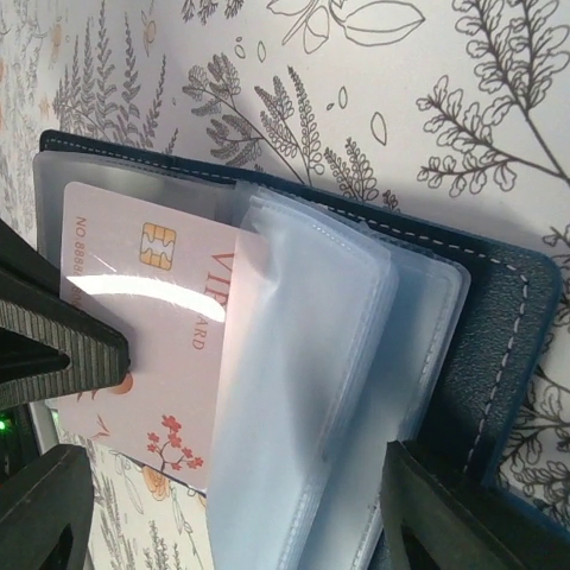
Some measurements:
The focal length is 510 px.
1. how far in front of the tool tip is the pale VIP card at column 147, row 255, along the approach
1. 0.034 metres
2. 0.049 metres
2.
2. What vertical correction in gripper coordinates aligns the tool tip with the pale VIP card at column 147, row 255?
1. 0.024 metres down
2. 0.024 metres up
2.
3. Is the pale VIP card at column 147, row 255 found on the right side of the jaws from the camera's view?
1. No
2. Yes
1.
